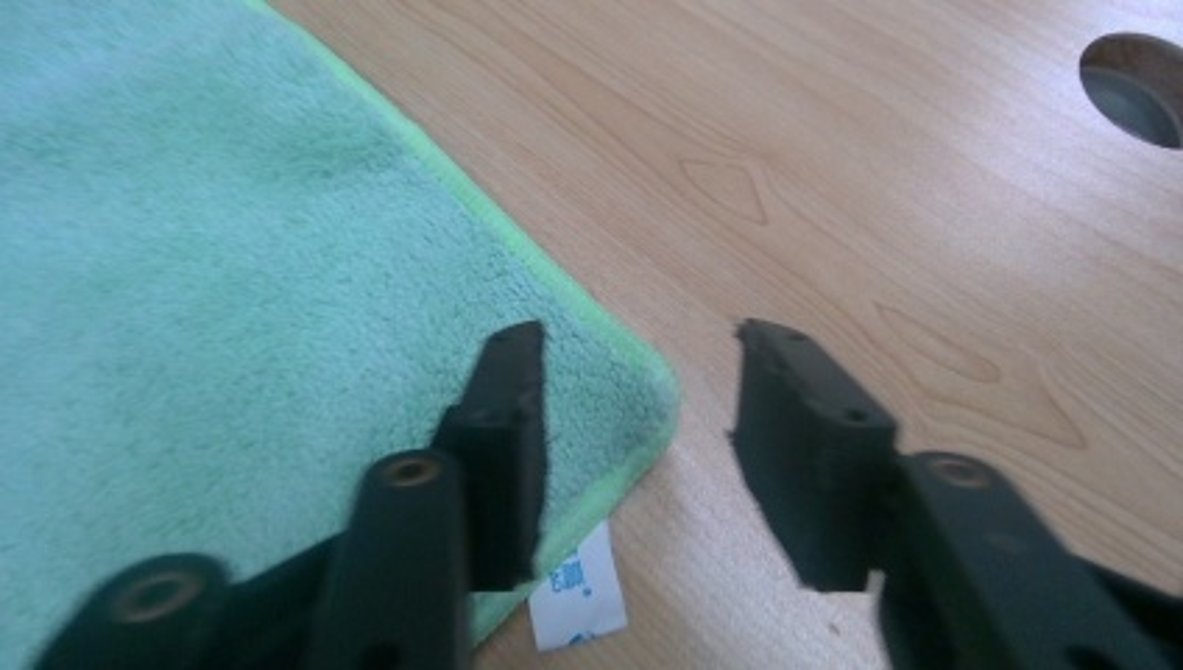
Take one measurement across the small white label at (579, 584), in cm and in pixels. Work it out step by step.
True span ≈ 1.9 cm
Endpoints: (531, 594), (616, 577)
Apparent span = √((616 - 531)² + (594 - 577)²) = 87 px
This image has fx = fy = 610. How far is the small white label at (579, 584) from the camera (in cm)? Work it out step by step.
Depth = focal length · true span / apparent span = 610 · 1.9 / 87 = 13.3 cm
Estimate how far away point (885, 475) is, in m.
0.073
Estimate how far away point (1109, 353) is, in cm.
16.5
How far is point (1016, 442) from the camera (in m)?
0.154
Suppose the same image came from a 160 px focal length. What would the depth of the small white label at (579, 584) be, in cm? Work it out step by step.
Depth = focal length · true span / apparent span = 160 · 1.9 / 87 = 3.5 cm
